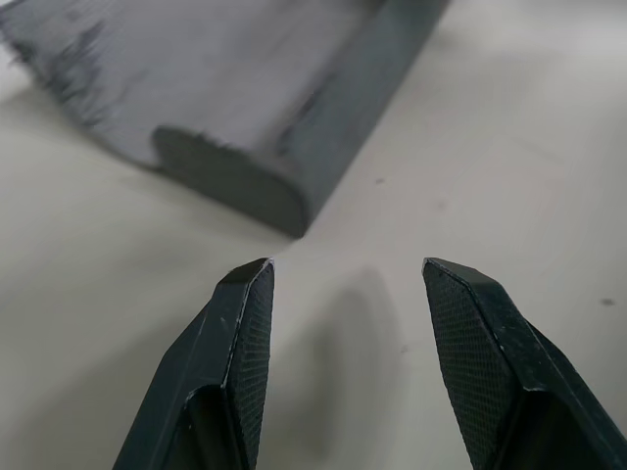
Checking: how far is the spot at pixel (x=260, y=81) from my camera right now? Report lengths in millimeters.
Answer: approx. 169 mm
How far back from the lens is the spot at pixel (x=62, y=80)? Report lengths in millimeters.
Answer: approx. 133 mm
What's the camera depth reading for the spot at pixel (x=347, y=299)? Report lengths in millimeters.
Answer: approx. 118 mm
